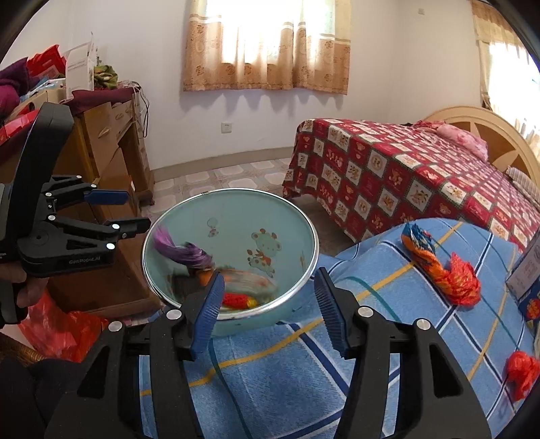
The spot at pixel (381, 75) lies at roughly 69.3in from the camera.
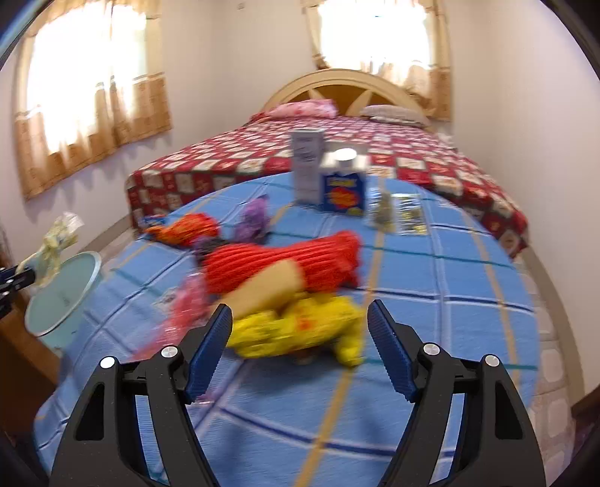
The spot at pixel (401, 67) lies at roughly 65.8in from the camera.
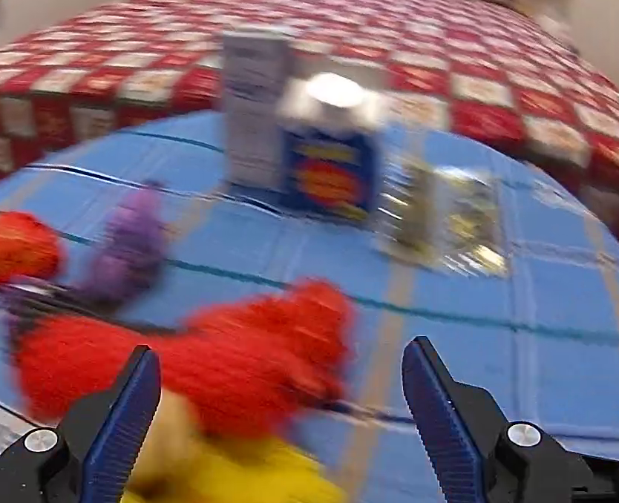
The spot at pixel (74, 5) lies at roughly 84.0in from the camera.
